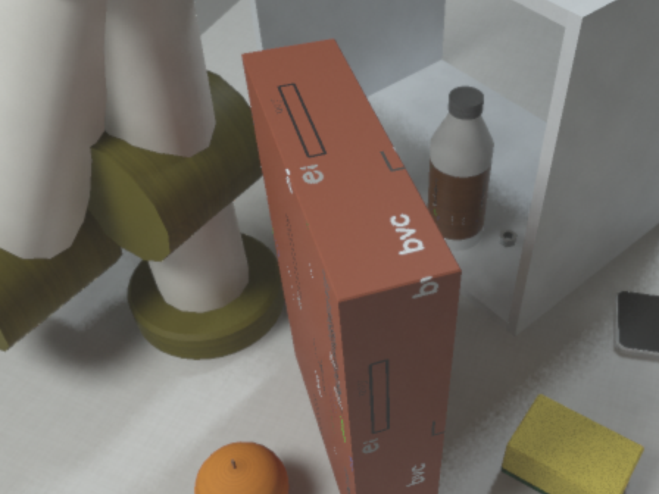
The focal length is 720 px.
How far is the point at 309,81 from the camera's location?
414 mm

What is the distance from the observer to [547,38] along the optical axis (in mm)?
994

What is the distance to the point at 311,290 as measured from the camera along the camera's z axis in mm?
388

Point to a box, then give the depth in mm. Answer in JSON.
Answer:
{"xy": [358, 288], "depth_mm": 304}

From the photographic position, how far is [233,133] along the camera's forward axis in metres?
0.554

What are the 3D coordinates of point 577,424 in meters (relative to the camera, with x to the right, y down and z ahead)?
(0.190, 0.136, 0.527)

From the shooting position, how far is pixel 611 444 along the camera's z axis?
512 mm

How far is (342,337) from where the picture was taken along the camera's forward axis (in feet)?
1.040

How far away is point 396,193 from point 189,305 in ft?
1.102

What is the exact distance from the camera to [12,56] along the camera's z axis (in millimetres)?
455

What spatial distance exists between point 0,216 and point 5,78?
0.336ft

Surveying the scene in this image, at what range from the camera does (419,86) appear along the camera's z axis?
910 mm

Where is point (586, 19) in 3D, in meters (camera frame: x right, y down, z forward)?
(0.152, -0.134, 0.428)
